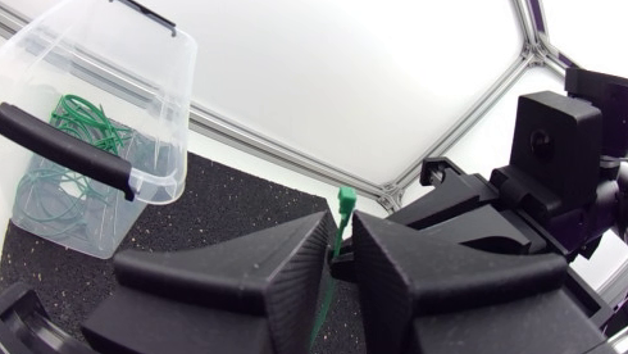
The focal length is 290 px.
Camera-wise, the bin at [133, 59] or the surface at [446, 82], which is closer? the bin at [133, 59]
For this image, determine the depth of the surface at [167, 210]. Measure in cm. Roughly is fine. 37 cm
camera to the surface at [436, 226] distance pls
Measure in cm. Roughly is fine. 12 cm
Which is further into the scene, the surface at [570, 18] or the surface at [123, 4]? the surface at [570, 18]
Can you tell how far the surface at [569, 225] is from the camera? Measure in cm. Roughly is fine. 11 cm
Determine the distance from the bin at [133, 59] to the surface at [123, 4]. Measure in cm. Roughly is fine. 17 cm
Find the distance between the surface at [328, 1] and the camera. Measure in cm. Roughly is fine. 48 cm
